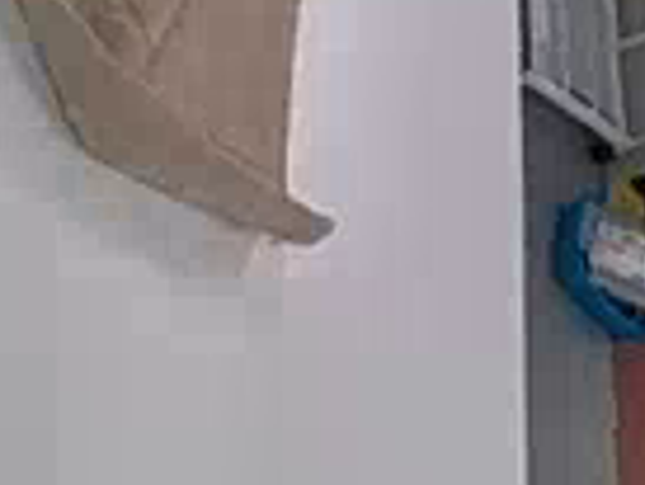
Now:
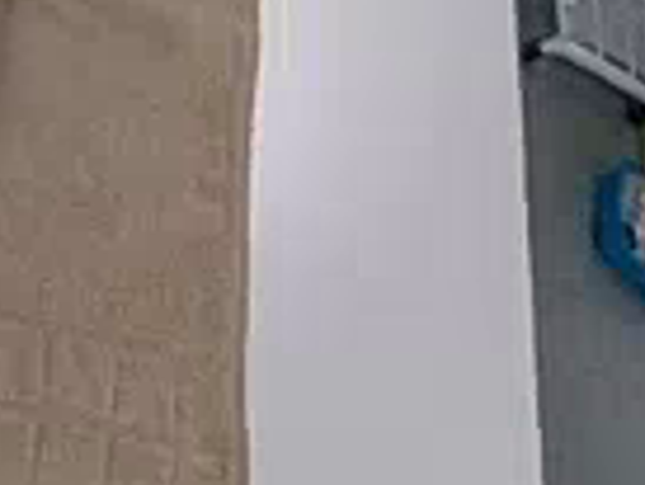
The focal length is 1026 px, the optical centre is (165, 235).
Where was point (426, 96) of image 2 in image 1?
[441, 1]
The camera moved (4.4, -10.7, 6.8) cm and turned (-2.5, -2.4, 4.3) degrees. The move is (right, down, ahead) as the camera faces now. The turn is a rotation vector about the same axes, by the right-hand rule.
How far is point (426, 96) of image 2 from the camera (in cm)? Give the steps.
In image 1: (441, 1)
Lens distortion: small
Without the rotation = (441, 1) rotated by (2.5, 2.4, -4.3) degrees = (471, -72)
Shift in y = -72 - 96 = -168 px
Pixels from centre = -72 - 235 = -307 px
Depth = (focal length × move down - pixels from centre × move ahead) / shift = (1026 × (-10.7) - (-307) × 6.8) / (-168) = (-10978.2 - (-2087.6)) / (-168) = -8890.6 / (-168) = 52.9 cm
